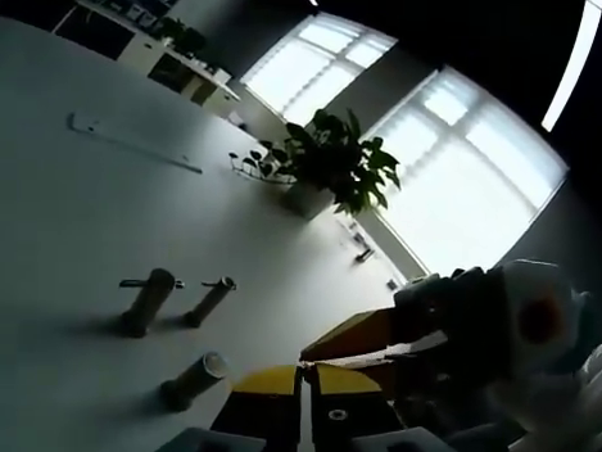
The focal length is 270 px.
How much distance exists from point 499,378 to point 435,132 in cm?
278.3

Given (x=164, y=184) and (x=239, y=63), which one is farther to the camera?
(x=239, y=63)

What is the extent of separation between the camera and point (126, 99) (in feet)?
1.618

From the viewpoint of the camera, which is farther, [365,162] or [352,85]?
[352,85]

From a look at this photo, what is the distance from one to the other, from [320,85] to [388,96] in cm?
103.6

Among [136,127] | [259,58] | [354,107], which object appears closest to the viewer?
[136,127]

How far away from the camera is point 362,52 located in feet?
10.016

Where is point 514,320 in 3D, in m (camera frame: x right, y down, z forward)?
(0.125, 0.052, 0.116)

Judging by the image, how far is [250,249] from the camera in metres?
0.442

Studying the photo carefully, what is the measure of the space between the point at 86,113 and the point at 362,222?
96.02 inches

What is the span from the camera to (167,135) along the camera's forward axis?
1.729 ft

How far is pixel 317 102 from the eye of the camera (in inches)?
126.58

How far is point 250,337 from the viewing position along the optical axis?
0.931ft

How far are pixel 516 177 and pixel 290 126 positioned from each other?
234.3 cm

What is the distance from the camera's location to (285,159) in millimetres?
768

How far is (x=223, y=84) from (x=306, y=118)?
4.353ft

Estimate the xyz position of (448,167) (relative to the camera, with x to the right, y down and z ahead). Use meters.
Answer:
(1.405, -0.580, 2.290)

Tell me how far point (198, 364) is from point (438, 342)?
0.484 ft

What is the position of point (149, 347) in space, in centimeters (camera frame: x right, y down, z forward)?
(-12.3, 9.6, 17.9)

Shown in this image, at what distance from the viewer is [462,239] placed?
83.99 inches

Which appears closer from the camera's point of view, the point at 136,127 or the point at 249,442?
the point at 249,442

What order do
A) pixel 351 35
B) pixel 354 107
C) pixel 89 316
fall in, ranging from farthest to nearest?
pixel 351 35 → pixel 354 107 → pixel 89 316

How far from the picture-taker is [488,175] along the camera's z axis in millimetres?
2085
